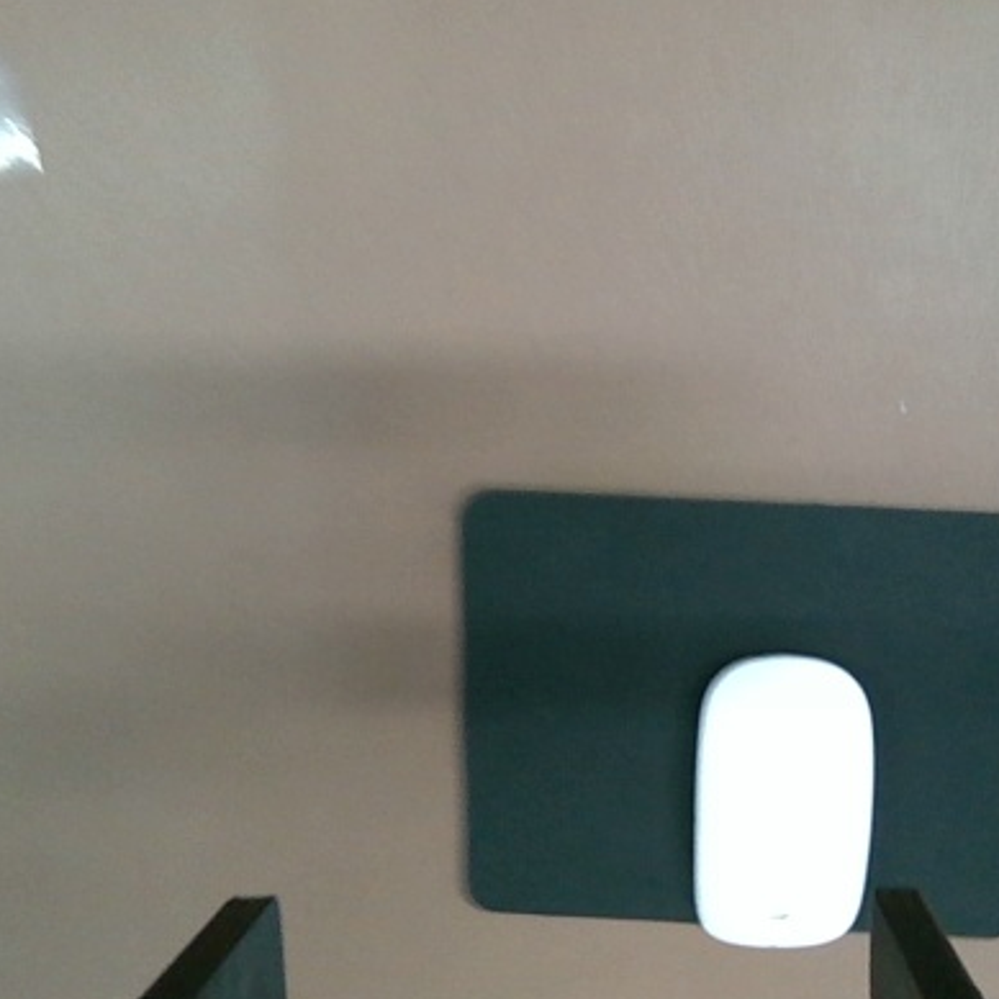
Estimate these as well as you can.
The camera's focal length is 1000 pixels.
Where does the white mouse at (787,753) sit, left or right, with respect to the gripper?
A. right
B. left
A
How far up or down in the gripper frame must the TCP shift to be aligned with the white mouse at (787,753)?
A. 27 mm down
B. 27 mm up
A
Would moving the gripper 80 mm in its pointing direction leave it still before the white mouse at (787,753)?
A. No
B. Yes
B
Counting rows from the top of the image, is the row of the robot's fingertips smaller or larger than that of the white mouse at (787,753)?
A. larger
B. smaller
A
